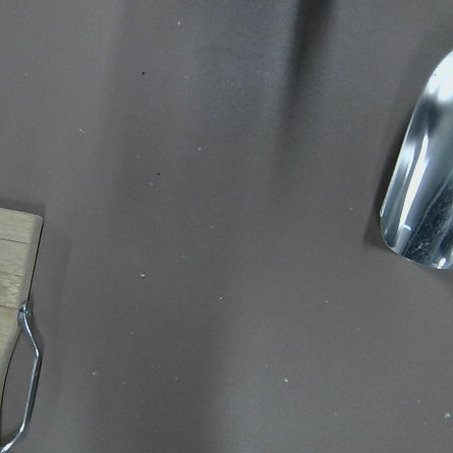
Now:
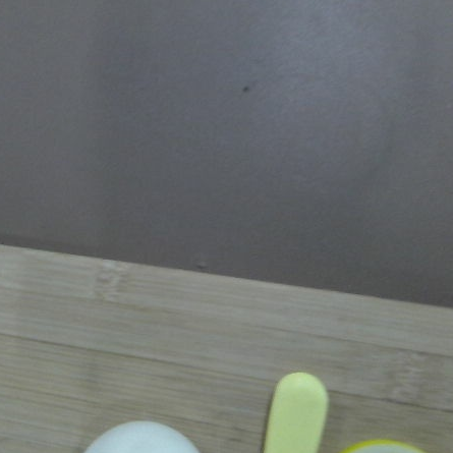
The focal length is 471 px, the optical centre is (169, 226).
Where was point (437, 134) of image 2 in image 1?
[14, 94]
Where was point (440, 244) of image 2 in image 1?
[5, 167]
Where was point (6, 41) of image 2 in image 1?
out of view
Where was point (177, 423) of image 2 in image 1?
out of view
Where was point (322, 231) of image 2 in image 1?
out of view
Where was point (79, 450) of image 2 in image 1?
out of view
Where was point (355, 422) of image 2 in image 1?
out of view
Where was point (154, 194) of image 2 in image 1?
out of view
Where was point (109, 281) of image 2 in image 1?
out of view
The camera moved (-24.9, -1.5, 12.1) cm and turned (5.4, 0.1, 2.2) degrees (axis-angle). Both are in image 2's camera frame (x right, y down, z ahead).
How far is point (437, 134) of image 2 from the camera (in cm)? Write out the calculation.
Same point in image 1: (14, 94)
Lens distortion: small
Corrected for the turn = (14, 94) rotated by (-5.4, -0.1, -2.2) degrees = (12, 147)
Parallax in x = 12 − 437 = -425 px
Pixels from centre = 12 − 169 = -157 px
Depth = (focal length × move right − pixels from centre × move ahead) ÷ parallax = (471 × (-24.9) − (-157) × 12.1) ÷ (-425) = (-11727.9 − (-1899.7)) ÷ (-425) = -9828.2 ÷ (-425) = 23.1 cm
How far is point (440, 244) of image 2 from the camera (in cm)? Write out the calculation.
Same point in image 1: (5, 167)
Lens distortion: small
Corrected for the turn = (5, 167) rotated by (-5.4, -0.1, -2.2) degrees = (4, 218)
Parallax in x = 4 − 440 = -436 px
Pixels from centre = 4 − 169 = -165 px
Depth = (focal length × move right − pixels from centre × move ahead) ÷ parallax = (471 × (-24.9) − (-165) × 12.1) ÷ (-436) = (-11727.9 − (-1996.5)) ÷ (-436) = -9731.4 ÷ (-436) = 22.3 cm
